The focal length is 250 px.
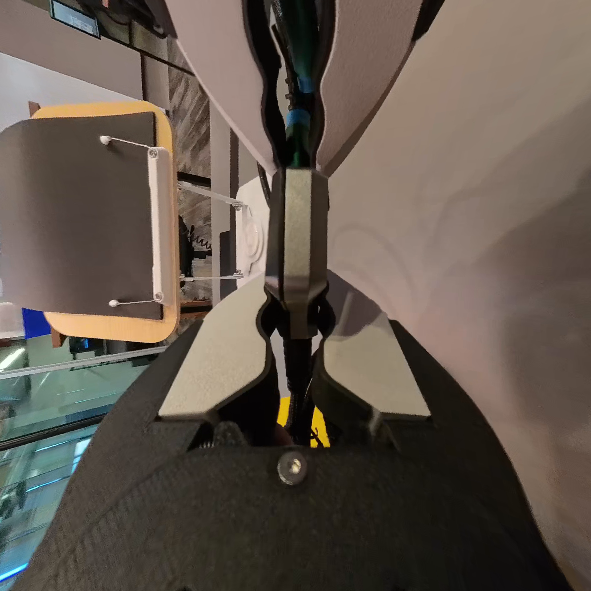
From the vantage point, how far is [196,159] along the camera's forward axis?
10.248 ft

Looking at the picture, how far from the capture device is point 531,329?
169 millimetres

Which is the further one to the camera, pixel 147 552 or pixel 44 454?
pixel 44 454

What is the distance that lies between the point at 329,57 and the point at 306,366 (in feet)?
0.35

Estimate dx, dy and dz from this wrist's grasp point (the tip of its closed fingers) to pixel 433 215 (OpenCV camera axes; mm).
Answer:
(120, -59, 73)

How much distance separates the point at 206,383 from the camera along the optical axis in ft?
0.23

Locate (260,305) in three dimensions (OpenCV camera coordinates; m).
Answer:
(-0.014, 0.004, 0.100)

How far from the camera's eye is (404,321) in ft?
0.80

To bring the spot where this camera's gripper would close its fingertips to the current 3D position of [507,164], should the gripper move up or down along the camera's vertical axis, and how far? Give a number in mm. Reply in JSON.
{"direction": "up", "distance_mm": 82}

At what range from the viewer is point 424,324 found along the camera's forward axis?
0.23 m

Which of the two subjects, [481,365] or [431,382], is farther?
[481,365]

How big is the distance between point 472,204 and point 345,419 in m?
0.20

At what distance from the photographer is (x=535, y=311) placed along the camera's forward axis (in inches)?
6.59

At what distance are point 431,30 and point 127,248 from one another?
422 mm

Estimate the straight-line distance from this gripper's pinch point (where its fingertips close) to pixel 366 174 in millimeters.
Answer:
192

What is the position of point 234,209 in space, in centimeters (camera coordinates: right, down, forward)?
(-13.9, -19.4, 56.1)

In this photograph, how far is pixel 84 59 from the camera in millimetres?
4298

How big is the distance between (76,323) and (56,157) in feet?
0.82

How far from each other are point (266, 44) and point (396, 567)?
0.13 metres

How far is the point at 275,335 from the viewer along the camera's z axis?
445mm

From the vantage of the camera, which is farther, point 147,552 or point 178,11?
point 178,11

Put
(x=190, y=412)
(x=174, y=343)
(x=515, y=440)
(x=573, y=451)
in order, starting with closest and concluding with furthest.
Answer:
(x=190, y=412) < (x=174, y=343) < (x=573, y=451) < (x=515, y=440)

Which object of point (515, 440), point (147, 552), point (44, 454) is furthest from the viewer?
point (44, 454)

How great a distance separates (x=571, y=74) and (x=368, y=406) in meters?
0.23

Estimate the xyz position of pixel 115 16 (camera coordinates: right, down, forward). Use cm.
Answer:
(-324.1, -502.9, 447.4)

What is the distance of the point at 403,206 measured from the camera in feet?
0.78

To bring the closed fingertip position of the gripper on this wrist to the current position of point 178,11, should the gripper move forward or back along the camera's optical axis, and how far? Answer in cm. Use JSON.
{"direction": "back", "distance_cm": 7.9}
